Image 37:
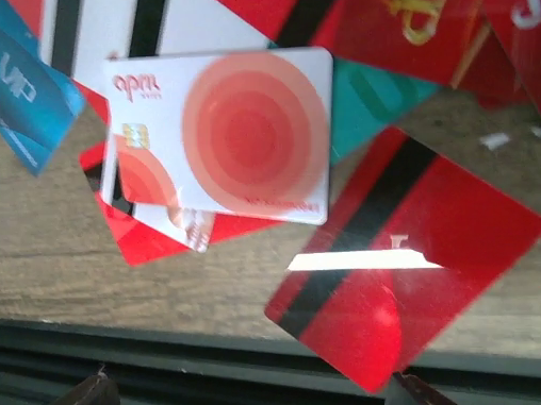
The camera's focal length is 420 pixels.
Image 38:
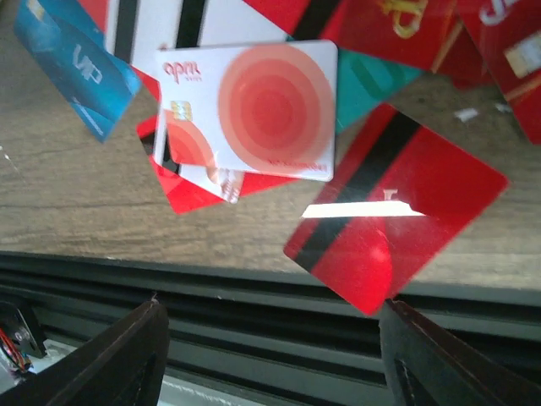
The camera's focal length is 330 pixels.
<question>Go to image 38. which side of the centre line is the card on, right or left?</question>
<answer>right</answer>
